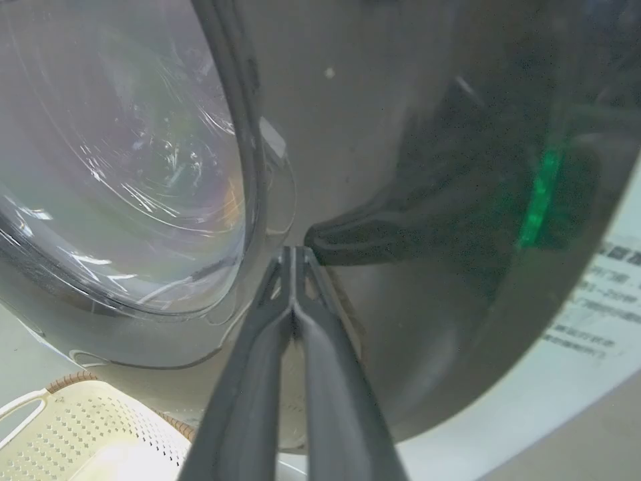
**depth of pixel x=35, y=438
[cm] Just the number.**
34.4

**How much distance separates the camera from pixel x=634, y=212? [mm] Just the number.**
92

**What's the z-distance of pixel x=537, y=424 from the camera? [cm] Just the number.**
15.9

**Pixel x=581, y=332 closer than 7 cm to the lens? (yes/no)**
No

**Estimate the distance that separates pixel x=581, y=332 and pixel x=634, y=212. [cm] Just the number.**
4.9

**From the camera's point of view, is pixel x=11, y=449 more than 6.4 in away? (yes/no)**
Yes

